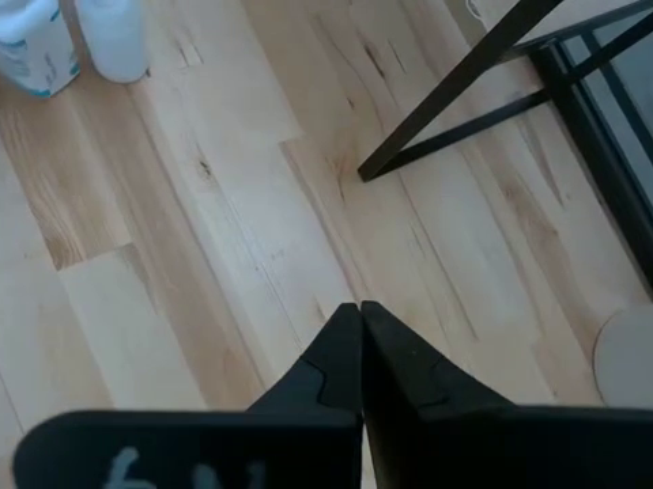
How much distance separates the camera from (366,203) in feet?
1.02

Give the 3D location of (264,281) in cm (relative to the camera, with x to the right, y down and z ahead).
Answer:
(-3.9, 2.3, 27.8)

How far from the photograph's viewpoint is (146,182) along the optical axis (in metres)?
0.27

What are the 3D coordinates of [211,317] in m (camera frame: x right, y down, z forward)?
(-0.069, 0.043, 0.263)

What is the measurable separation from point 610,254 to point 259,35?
325 millimetres

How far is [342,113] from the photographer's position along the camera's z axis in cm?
32.2

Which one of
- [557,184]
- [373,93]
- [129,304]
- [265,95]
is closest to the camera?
[129,304]

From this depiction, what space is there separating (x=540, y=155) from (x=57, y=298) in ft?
1.19

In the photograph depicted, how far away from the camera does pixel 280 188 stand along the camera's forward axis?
0.969 feet

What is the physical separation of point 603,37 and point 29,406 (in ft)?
1.55

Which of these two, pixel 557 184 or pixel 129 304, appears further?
pixel 557 184

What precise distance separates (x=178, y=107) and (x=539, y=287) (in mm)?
290

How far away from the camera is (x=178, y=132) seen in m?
0.28

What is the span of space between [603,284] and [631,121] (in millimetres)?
146

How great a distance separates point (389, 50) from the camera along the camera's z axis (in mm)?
348

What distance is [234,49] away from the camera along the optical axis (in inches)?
12.12

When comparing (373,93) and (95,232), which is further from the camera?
(373,93)

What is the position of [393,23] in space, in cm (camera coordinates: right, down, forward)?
(5.3, -17.6, 35.5)

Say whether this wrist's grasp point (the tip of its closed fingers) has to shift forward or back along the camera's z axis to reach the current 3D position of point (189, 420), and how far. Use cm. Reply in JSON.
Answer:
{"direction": "back", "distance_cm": 7.4}

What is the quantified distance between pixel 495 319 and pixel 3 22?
33.2 centimetres

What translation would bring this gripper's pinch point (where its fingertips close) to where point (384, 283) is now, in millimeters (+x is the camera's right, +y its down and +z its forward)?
(32, 7, 193)

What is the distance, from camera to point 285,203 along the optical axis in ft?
0.96

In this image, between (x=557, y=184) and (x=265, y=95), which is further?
(x=557, y=184)

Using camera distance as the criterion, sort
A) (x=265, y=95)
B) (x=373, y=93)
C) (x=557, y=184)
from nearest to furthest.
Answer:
(x=265, y=95), (x=373, y=93), (x=557, y=184)

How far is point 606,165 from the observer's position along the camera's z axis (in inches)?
14.55

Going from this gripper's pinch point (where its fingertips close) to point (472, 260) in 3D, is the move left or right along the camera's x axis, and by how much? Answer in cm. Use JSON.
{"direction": "right", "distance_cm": 9.9}

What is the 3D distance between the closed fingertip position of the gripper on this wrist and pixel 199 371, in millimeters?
175
